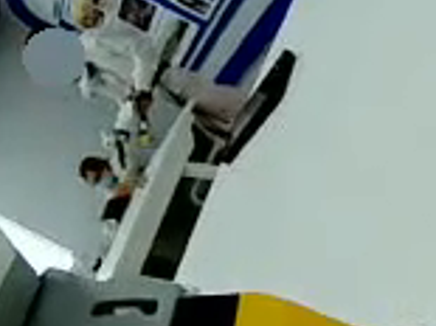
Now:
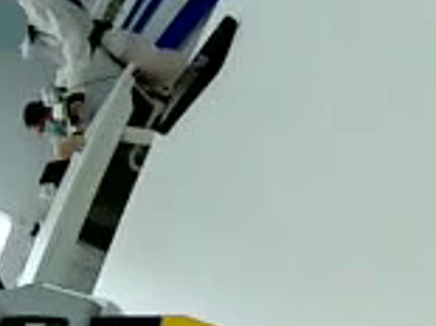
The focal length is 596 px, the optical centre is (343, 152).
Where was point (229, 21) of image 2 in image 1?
[287, 55]
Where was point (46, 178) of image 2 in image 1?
[108, 214]
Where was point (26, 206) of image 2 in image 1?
[88, 242]
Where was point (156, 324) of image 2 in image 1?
[234, 300]
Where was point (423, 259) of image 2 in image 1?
out of view
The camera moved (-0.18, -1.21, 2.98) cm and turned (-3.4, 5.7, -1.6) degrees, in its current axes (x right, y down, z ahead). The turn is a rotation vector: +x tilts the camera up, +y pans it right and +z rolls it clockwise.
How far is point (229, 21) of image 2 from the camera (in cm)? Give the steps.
In image 1: (287, 55)
Lens distortion: too large to triangulate
Estimated depth ~ 59.5 cm
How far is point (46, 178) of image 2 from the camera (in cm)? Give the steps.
In image 1: (108, 214)
Lens distortion: too large to triangulate
Estimated depth ~ 284.9 cm
